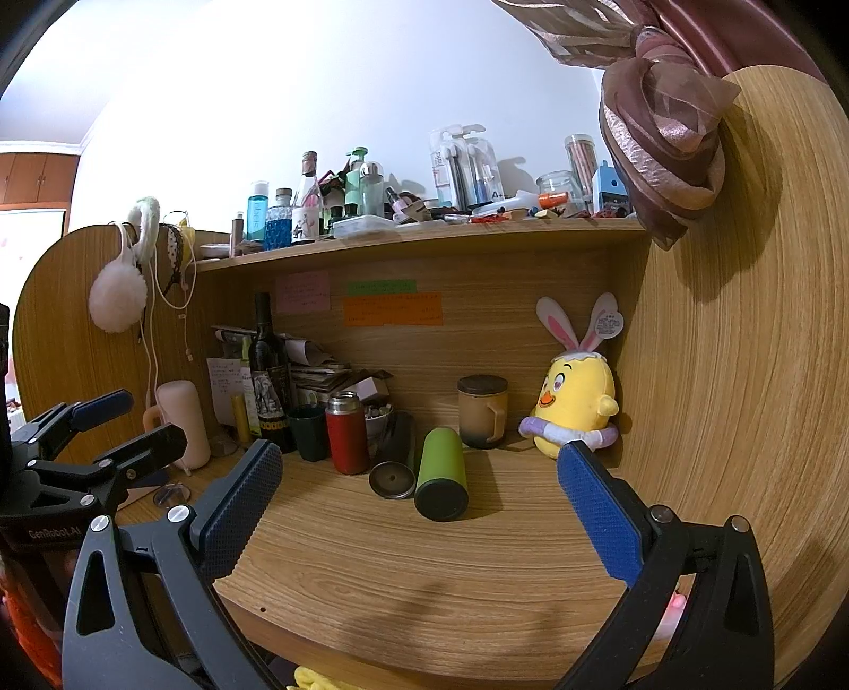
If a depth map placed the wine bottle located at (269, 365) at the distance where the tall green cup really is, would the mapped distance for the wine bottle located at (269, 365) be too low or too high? Too low.
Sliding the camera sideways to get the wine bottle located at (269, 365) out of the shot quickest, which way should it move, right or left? Right.
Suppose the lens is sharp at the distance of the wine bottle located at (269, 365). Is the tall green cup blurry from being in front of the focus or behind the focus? In front of the focus.
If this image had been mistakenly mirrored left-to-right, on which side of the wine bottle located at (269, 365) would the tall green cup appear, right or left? Left.
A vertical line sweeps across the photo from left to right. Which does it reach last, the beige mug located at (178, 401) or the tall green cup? The tall green cup.
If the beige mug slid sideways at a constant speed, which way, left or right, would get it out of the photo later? Right.
